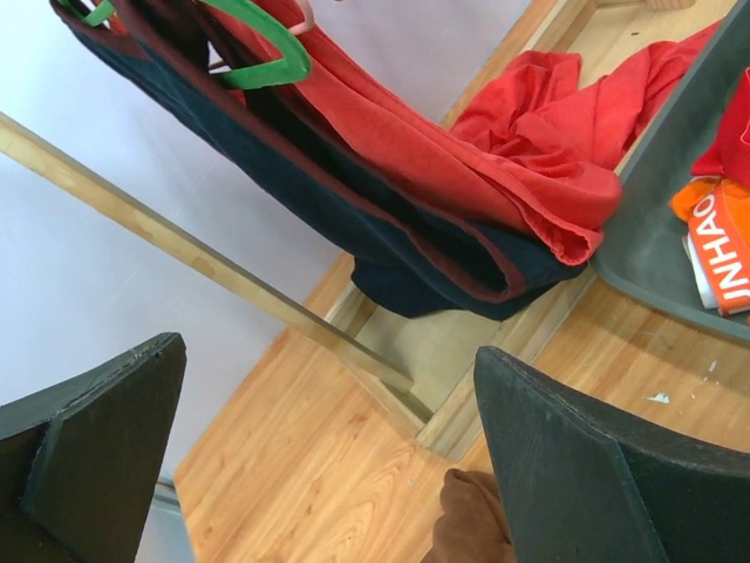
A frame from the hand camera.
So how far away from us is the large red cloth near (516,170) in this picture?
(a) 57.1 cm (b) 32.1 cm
(b) 32.1 cm
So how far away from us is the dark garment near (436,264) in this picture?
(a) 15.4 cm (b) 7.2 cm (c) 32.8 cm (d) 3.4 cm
(c) 32.8 cm
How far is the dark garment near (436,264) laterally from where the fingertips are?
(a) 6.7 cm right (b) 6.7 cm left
(a) 6.7 cm right
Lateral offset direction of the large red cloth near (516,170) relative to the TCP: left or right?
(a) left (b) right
(b) right
